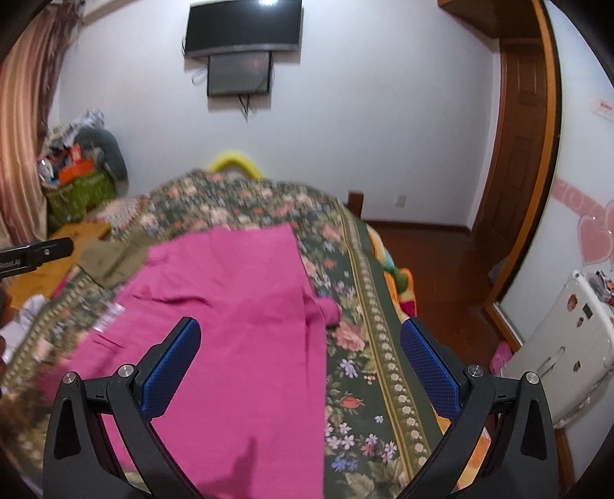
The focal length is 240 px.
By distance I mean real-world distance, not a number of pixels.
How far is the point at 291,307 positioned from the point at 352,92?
1.57m

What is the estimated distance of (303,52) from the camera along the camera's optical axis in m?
1.12

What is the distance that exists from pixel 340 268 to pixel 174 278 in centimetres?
31.3

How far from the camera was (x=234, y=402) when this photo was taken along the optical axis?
21.0 cm

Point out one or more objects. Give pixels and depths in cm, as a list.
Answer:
- bed [383, 384]: 26.1 cm

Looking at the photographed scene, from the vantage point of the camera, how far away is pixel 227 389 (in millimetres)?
224

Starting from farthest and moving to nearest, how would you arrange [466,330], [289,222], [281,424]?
1. [466,330]
2. [289,222]
3. [281,424]

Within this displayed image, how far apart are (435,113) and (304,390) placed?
2002 mm

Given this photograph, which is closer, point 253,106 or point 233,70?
point 233,70

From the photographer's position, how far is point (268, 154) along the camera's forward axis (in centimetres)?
150.1

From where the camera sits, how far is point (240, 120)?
1.34 meters

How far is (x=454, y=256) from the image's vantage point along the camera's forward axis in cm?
163.6

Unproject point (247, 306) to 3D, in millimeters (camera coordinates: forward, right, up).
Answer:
(330, -76, -74)

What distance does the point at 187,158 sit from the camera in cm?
143.4

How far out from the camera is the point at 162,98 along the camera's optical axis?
3.801 ft

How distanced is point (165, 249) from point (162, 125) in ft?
4.60

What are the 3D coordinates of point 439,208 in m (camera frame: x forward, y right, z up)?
(1.875, 1.286, 0.423)
